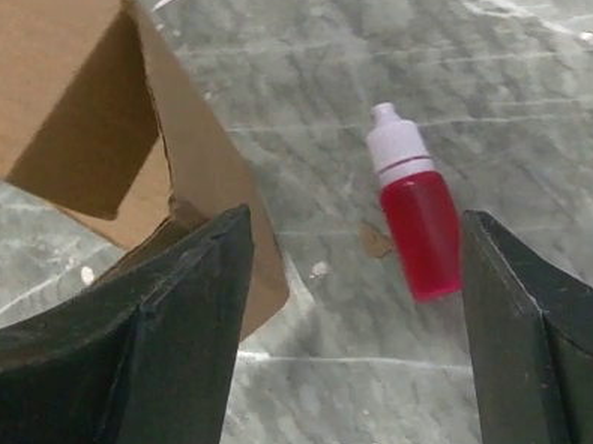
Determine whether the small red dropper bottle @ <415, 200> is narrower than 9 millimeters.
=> No
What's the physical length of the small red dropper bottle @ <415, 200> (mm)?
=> Approx. 58 millimeters
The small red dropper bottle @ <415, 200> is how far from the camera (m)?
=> Approx. 0.185 meters
